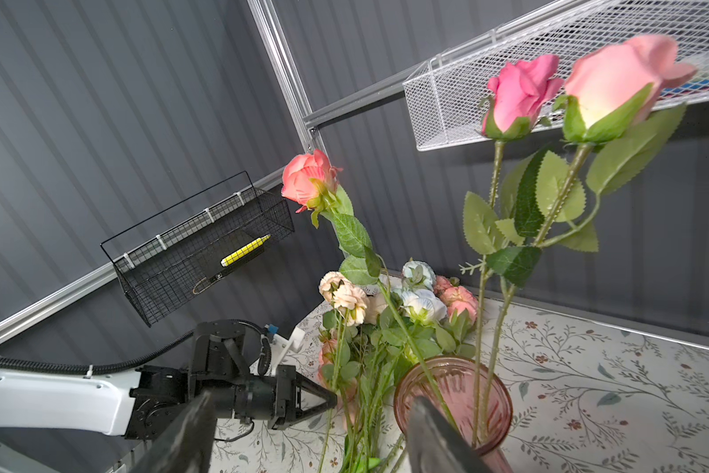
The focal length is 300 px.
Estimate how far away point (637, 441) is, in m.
0.360
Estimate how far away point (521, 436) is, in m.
0.412
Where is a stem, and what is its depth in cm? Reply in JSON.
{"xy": [585, 147], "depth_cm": 19.9}
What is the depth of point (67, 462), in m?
0.641
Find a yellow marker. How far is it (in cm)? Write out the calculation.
Pixel: (256, 243)
Endpoints: (221, 264), (270, 235)
Size in the image = √((270 − 221)² + (264 − 235)²) = 57 px
Physical size ≈ 12.2 cm
Distance from the camera = focal length × physical size ÷ size in the image = 300 × 12.2 ÷ 57 = 64.2 cm
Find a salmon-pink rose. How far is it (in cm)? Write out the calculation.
Pixel: (310, 166)
Endpoints: (288, 198), (329, 161)
Size in the image = √((329 − 288)² + (198 − 161)²) = 55 px
Physical size ≈ 6.7 cm
Distance from the camera = focal length × physical size ÷ size in the image = 300 × 6.7 ÷ 55 = 36.5 cm
